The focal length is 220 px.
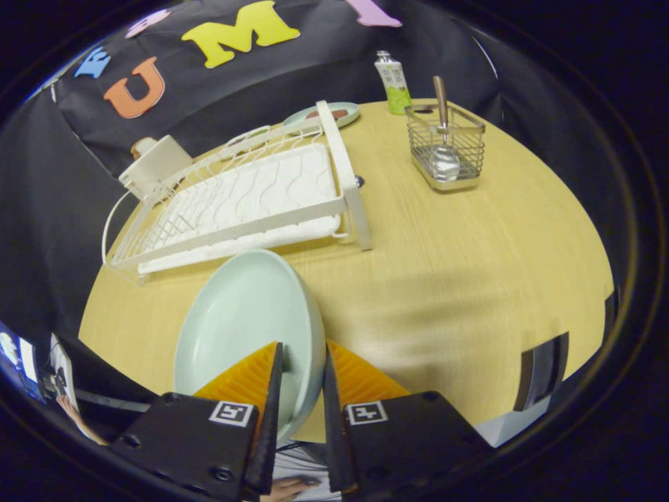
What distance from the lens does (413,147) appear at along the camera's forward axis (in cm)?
28.4

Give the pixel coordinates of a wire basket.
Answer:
(445, 148)

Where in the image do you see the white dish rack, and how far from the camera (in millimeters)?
[240,202], 338 millimeters

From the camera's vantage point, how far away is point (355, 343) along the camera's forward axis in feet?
0.581

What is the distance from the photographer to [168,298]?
0.261 meters

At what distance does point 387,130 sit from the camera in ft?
1.347

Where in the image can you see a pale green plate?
(240, 321)

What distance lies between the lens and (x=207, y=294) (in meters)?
0.207

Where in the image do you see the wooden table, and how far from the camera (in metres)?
[450, 279], 0.198 metres

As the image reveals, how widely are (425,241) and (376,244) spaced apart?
0.181 ft

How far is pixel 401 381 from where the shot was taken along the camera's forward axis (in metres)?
0.145

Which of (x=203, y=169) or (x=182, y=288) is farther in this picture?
(x=203, y=169)

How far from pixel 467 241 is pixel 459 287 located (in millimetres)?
65

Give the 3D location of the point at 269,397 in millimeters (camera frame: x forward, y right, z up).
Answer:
(76, -26, -75)

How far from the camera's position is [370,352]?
169 mm

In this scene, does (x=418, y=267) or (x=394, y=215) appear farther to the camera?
(x=394, y=215)

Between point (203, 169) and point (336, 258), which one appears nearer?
point (336, 258)

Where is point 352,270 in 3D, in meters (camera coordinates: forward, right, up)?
(0.229, 0.018, -0.023)

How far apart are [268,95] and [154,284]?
719mm

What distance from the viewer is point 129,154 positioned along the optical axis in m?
0.568

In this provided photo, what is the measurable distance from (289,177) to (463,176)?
26.2 centimetres
